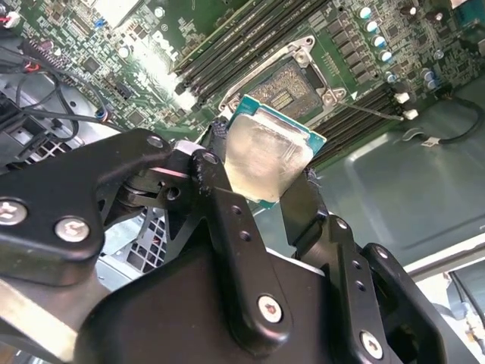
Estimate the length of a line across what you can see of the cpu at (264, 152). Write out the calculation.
Physical span ≈ 4.4 cm
Edges: (228, 123), (296, 177)
Span in pixels = √((296 - 228)² + (177 - 123)²) = 87 px
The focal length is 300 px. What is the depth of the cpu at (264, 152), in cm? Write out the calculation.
Distance from the camera = focal length · physical span / span in pixels = 300 · 4.4 / 87 = 15.2 cm
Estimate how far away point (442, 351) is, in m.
0.079
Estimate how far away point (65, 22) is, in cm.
24.5
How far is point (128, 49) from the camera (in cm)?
25.7
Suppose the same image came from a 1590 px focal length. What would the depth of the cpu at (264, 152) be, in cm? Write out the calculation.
Distance from the camera = focal length · physical span / span in pixels = 1590 · 4.4 / 87 = 80.4 cm
